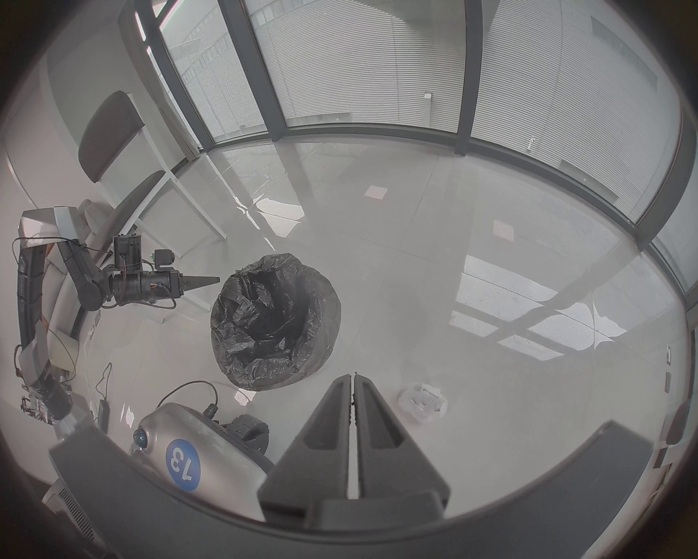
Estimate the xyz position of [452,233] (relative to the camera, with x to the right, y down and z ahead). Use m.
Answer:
(0.369, -0.167, 0.596)

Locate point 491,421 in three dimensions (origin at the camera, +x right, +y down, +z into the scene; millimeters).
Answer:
(353, 343, 319)

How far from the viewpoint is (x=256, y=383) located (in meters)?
0.235

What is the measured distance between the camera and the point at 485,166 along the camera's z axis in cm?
76.6

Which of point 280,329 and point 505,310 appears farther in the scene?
point 505,310

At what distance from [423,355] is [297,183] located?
95.4cm

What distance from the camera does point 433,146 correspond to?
91.2 cm

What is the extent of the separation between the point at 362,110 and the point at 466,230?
43.62 inches

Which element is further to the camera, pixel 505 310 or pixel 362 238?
pixel 362 238

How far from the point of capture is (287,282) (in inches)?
12.42

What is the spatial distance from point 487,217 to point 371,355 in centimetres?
66.9

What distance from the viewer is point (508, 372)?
1.193 ft

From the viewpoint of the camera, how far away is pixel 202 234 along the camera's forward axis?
866mm

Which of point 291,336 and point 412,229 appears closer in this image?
point 291,336

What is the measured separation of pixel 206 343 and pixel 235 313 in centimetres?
39.0

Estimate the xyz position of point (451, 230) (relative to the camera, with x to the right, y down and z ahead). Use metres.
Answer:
(0.368, -0.178, 0.602)

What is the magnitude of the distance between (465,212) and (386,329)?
0.548m

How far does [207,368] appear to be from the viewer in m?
0.504

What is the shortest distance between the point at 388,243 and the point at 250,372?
21.08 inches

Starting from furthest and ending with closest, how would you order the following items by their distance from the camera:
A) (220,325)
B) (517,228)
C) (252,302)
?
(517,228), (252,302), (220,325)

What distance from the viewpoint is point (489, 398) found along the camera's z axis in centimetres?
34.8

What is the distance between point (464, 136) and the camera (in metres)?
0.753

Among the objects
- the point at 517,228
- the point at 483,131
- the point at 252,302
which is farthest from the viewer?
the point at 483,131
